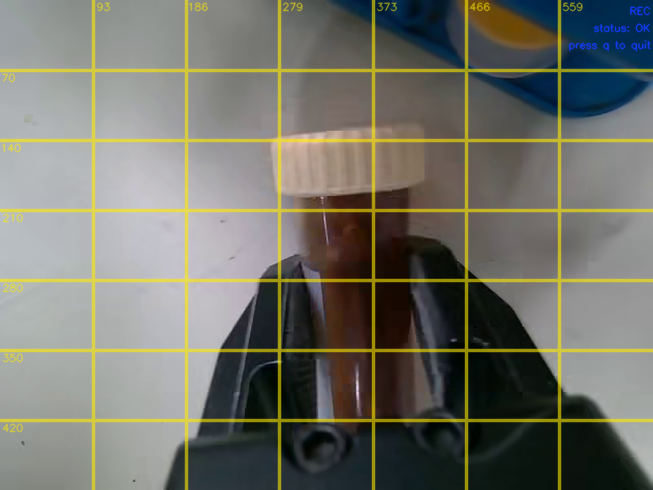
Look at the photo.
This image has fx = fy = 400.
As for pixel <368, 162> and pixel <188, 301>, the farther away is pixel <188, 301>.
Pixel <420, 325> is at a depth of 8.2 centimeters.
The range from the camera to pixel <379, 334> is 8.7 centimeters.
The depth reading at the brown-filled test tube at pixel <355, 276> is 8.3 centimeters.
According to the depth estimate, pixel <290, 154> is 8.0 centimeters from the camera.
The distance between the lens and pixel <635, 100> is 9.2 centimeters.
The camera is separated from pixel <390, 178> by 7.7 centimeters.
